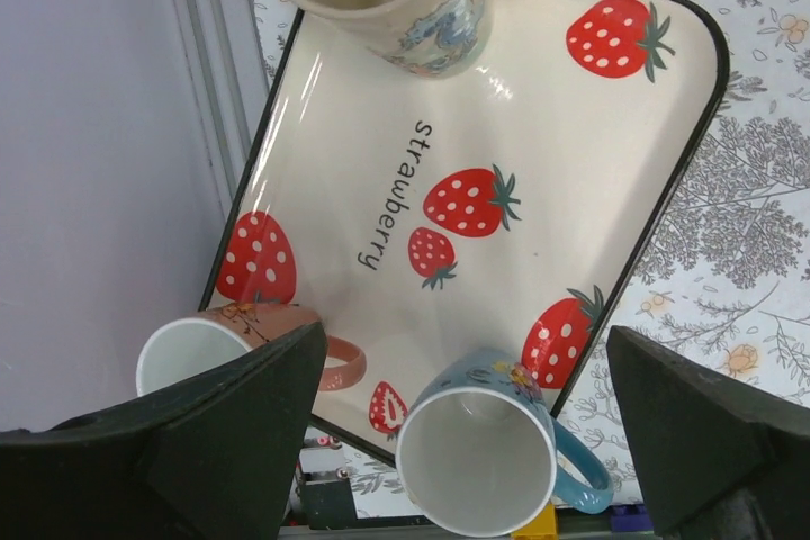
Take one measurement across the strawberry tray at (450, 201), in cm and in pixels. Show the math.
Real size ~ 27.1 cm
Edges: (271, 95), (626, 278)
Size in pixels = sqrt((626 - 271)**2 + (278 - 95)**2) = 399 px
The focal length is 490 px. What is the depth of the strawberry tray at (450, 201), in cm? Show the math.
Distance = focal length * real size / size in pixels = 490 * 27.1 / 399 = 33.3 cm
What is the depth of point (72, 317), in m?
0.271
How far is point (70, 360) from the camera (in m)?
0.266
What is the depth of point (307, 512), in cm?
40.4
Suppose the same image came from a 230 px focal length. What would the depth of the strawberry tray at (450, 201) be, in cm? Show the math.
Distance = focal length * real size / size in pixels = 230 * 27.1 / 399 = 15.6 cm
